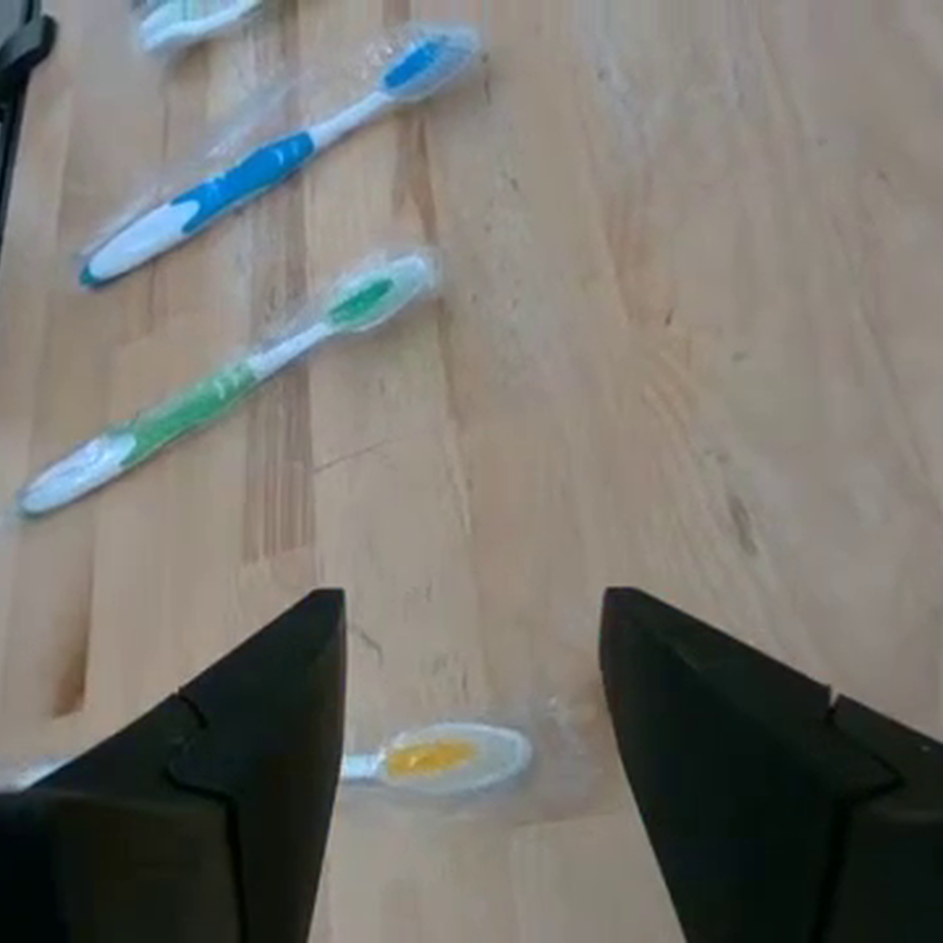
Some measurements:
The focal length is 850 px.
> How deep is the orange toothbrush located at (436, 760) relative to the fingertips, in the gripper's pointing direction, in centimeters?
About 5.6 cm
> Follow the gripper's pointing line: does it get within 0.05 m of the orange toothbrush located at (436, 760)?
Nope
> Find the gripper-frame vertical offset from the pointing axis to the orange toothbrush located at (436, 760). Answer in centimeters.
6.8 cm down
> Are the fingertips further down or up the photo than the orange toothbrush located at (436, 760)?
Up
